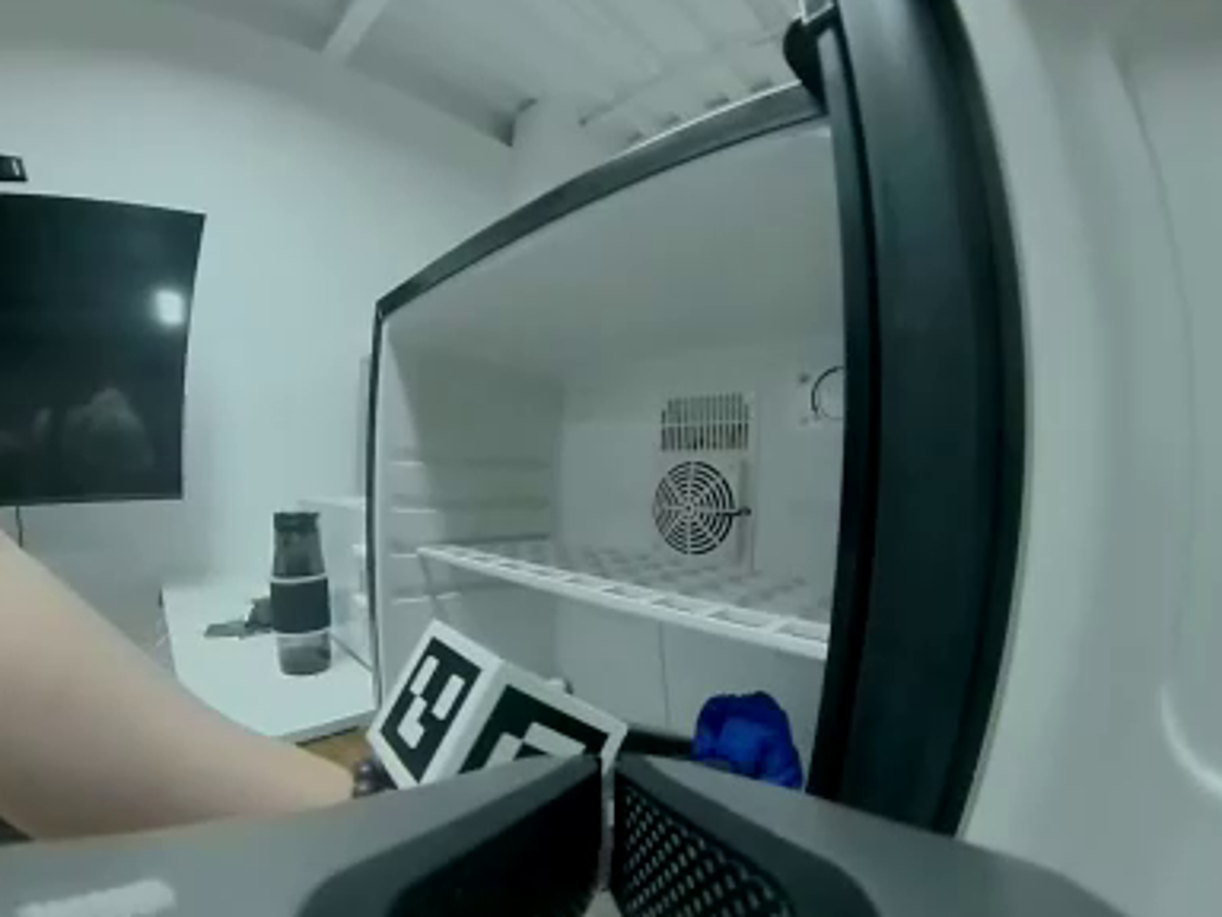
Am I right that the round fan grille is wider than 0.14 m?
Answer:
no
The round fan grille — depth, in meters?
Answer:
~0.407 m
